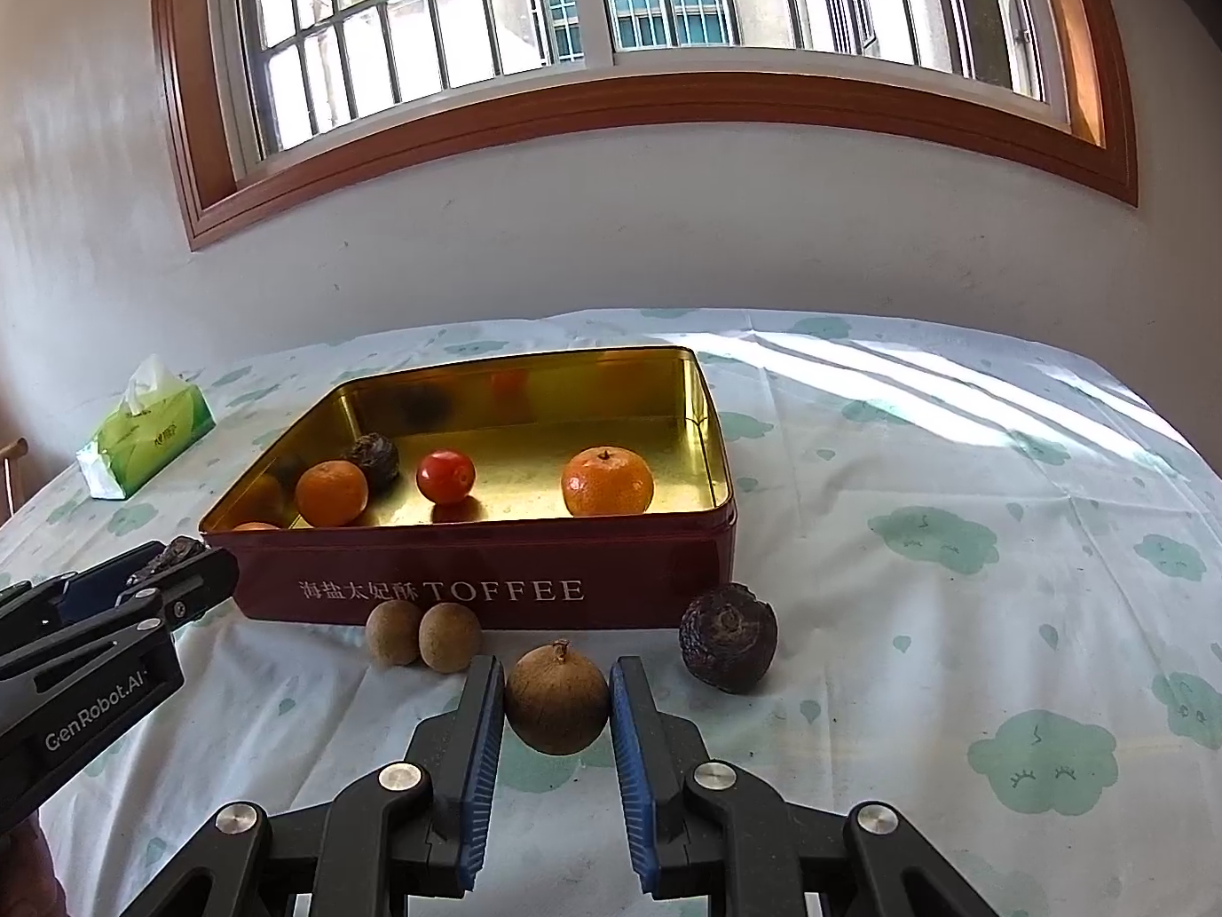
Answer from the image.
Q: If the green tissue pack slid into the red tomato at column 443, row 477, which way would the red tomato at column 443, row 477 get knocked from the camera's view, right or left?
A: Right
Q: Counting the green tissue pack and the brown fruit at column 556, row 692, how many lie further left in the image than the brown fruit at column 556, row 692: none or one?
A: One
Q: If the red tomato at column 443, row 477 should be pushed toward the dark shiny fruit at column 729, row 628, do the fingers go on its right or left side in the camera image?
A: Left
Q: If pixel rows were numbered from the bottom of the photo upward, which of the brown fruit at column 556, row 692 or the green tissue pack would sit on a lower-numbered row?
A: The brown fruit
